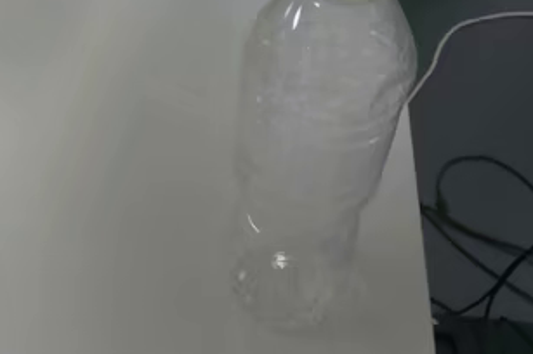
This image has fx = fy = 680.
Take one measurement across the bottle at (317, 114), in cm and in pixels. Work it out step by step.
True size ~ 6.0 cm
Edge pixels: (240, 89), (390, 139)
Size in pixels = sqrt((390 - 240)**2 + (139 - 89)**2) = 158 px
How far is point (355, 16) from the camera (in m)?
0.223
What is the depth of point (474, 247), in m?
1.348
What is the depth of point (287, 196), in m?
0.278
